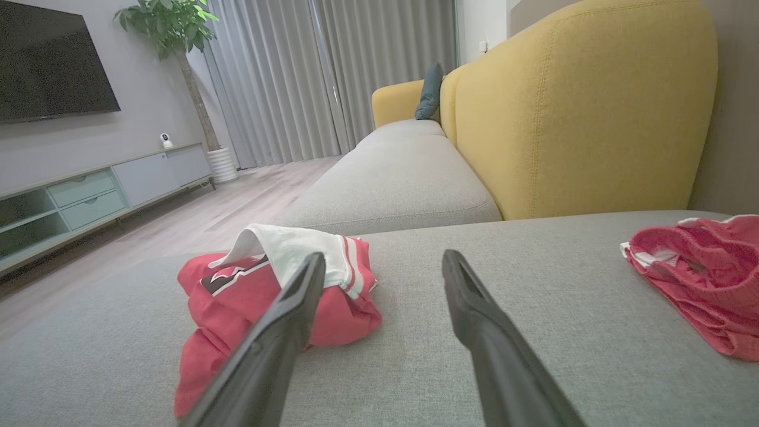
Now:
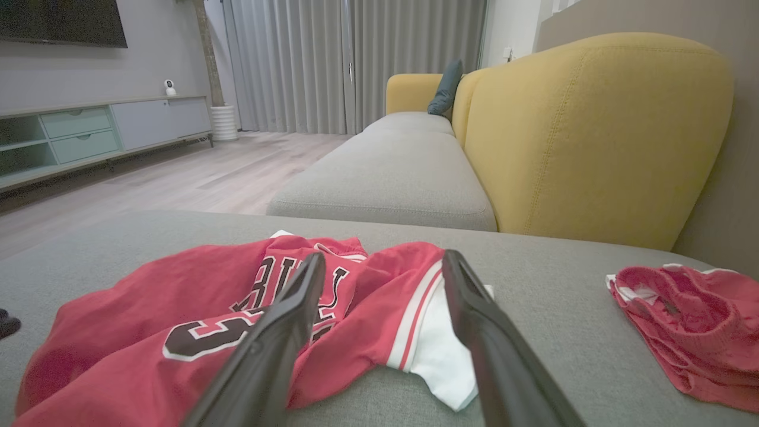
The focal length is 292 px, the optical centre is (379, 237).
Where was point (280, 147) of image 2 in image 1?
[279, 178]
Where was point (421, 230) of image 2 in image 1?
[421, 232]
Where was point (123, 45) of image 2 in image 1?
[116, 108]
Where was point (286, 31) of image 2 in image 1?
[267, 68]
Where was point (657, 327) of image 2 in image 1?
[684, 288]
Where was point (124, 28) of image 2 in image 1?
[115, 93]
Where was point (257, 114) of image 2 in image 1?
[252, 150]
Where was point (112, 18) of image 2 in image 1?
[102, 85]
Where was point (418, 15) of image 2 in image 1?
[390, 28]
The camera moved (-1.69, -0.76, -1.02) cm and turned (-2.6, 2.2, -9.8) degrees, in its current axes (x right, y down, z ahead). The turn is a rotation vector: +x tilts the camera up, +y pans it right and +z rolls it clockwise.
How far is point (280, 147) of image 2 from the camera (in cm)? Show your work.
Same point in image 1: (279, 178)
Lens distortion: small
Corrected for the turn = (279, 178) rotated by (2.6, -2.2, 9.8) degrees = (278, 146)
Disparity in x = 278 - 280 = -2 px, too small to triangulate
Depth by eye ~ 299.1 cm
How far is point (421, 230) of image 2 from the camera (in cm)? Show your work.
Same point in image 1: (421, 232)
Lens distortion: small
Corrected for the turn = (421, 232) rotated by (2.6, -2.2, 9.8) degrees = (411, 225)
Disparity in x = 411 - 421 = -10 px
Pixels from centre = 411 - 379 = 32 px
Depth = (focal length * move right - pixels from centre * move ahead) / disparity = (292 * (-1.69) - 32 * (-1.02)) / (-10) = (-493.48 - (-32.64)) / (-10) = -460.84 / (-10) = 46.1 cm
